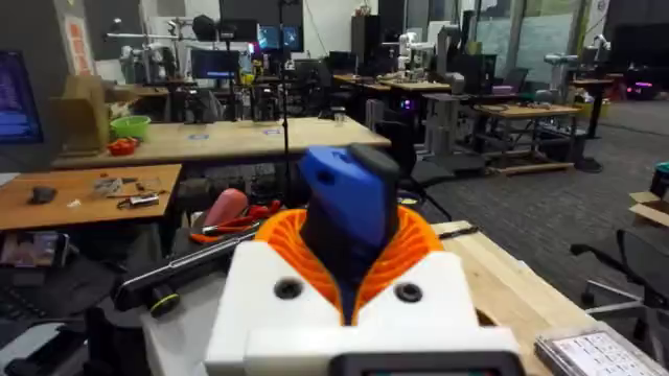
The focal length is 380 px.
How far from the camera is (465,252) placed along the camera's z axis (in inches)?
34.52
